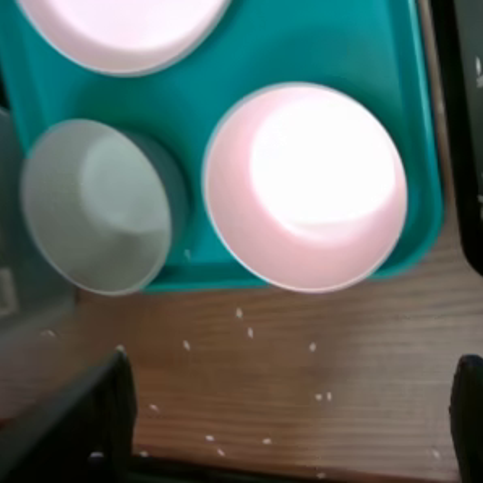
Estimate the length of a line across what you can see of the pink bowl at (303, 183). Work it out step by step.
Physical span ≈ 12.0 cm
Edge pixels: (304, 83), (304, 292)
Span in the image = 292 - 83 = 209 px
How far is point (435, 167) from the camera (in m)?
0.298
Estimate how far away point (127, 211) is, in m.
0.394
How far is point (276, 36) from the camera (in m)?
0.328
